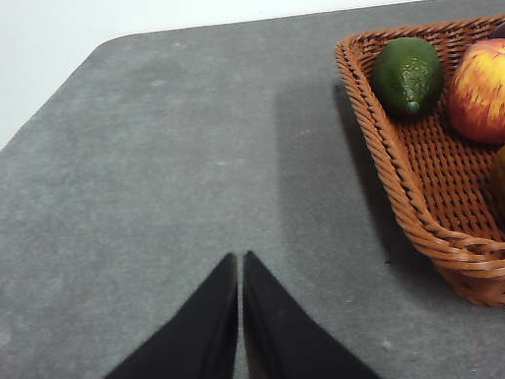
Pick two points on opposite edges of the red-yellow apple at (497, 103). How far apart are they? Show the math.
Actual size ≈ 7.6 cm
Opposite edges: (497, 37), (497, 144)
Size in the image = 144 − 37 = 107 px
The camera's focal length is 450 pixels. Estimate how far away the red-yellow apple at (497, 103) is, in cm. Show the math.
Depth = focal length × actual size ÷ size in the image = 450 × 7.6 ÷ 107 = 32.0 cm
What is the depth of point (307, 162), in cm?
36.4
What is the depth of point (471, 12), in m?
0.615
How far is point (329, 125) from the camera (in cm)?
40.9
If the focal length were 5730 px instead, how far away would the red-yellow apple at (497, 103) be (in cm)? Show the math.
Depth = focal length × actual size ÷ size in the image = 5730 × 7.6 ÷ 107 = 407.0 cm
